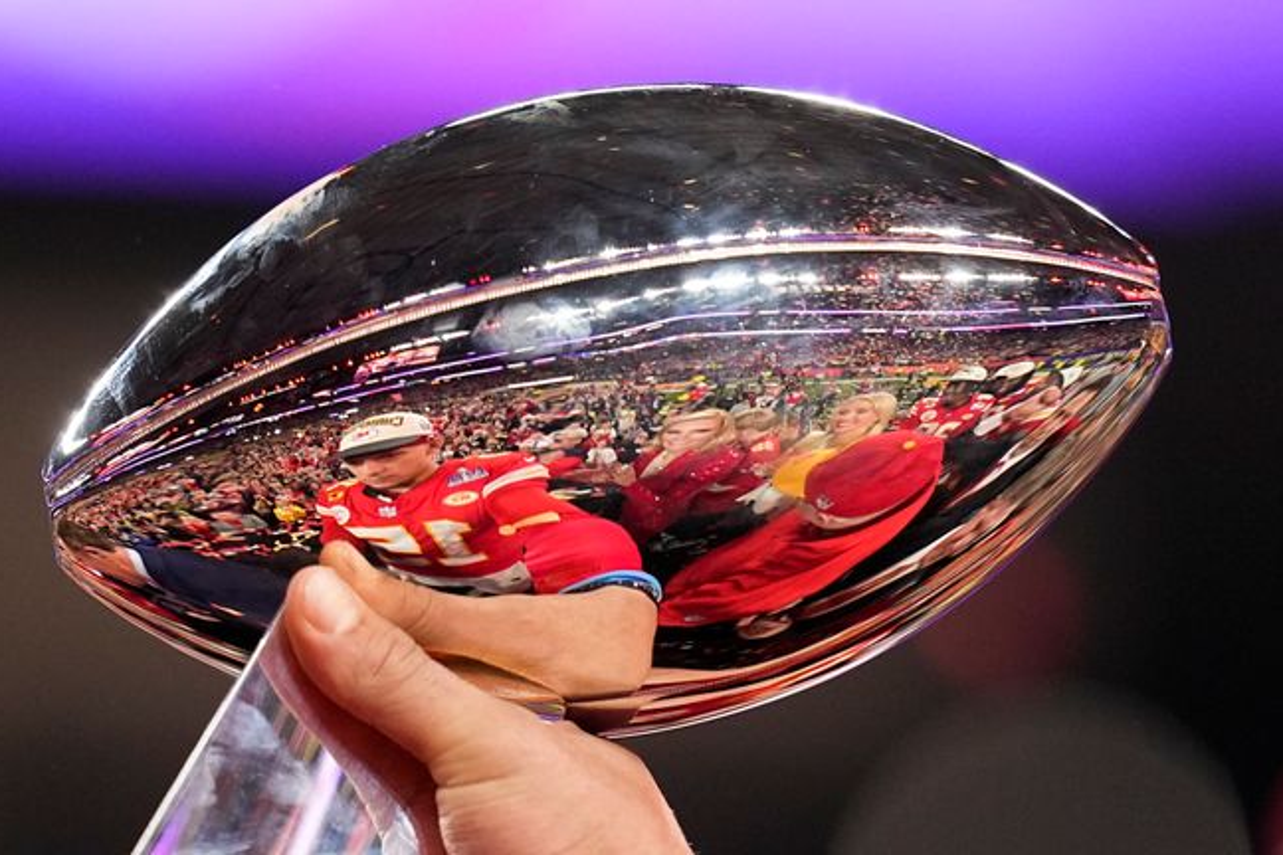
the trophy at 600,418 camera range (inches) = 20
